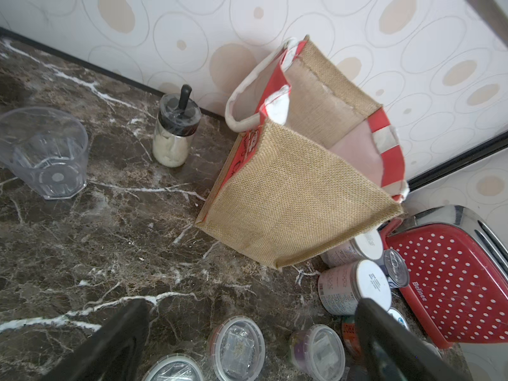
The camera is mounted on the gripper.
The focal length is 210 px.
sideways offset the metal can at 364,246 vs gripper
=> Right 9 in.
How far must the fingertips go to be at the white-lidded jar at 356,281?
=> 13 in.
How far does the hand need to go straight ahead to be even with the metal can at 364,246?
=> 10 in.
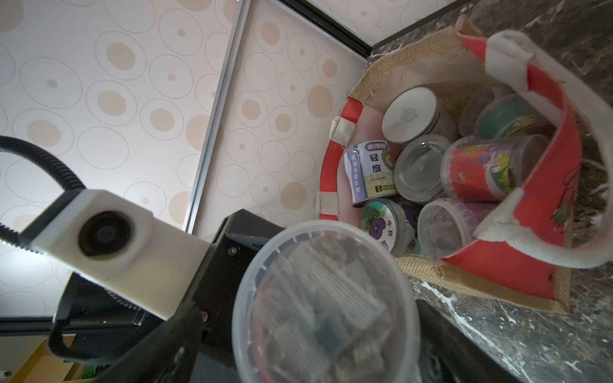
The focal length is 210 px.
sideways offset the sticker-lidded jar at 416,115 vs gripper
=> Right 6 in.
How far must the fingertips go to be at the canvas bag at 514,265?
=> 8 in.
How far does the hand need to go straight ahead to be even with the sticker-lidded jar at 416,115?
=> 10 in.
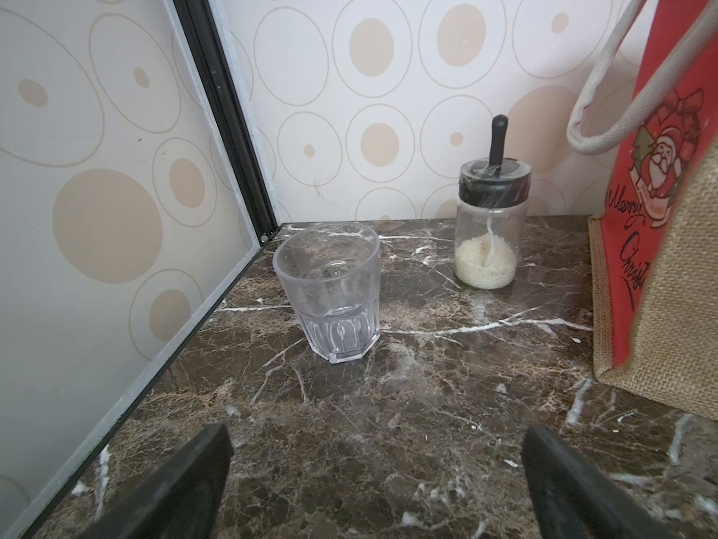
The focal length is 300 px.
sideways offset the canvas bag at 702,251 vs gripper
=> Right 7 in.
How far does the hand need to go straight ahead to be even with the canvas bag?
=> 3 in.
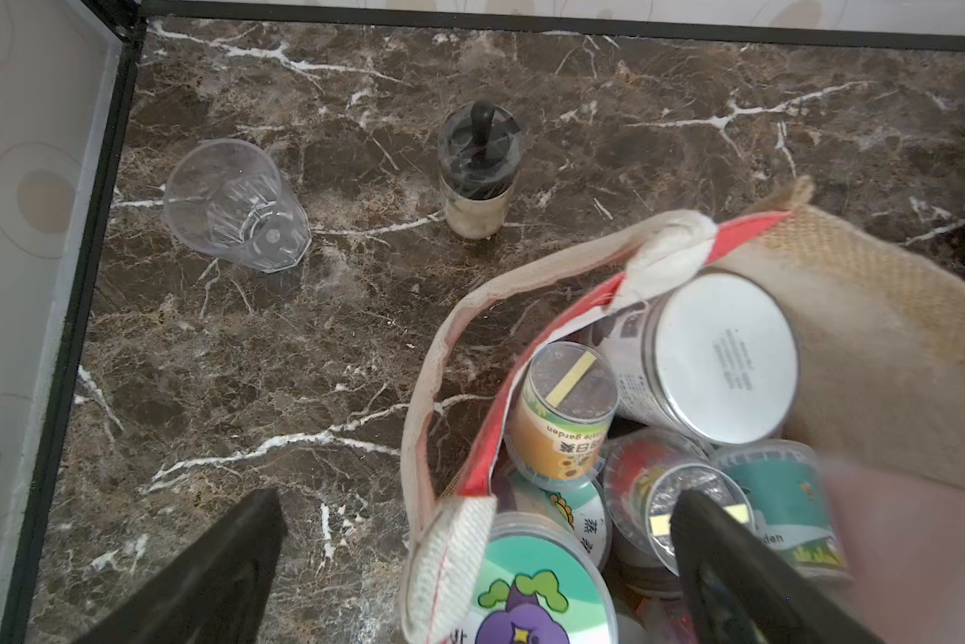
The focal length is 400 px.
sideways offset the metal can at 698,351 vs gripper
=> Right 4 in.
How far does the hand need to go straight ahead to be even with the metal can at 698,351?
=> 4 in.
